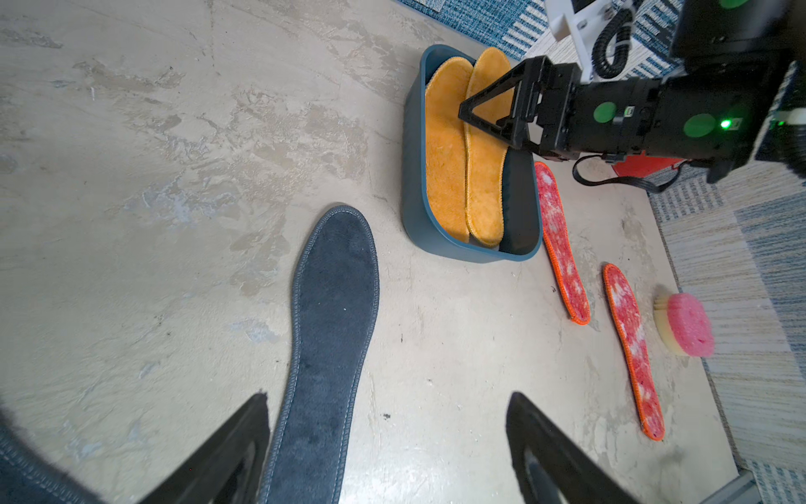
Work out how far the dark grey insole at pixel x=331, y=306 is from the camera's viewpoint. ~25.7 cm
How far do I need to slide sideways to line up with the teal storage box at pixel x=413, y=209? right by 2.4 cm
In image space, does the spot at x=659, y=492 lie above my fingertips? no
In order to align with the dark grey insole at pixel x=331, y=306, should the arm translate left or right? left
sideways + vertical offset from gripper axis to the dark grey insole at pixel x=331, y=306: left by 5.4 cm and down by 7.5 cm
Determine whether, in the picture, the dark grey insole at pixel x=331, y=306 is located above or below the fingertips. above
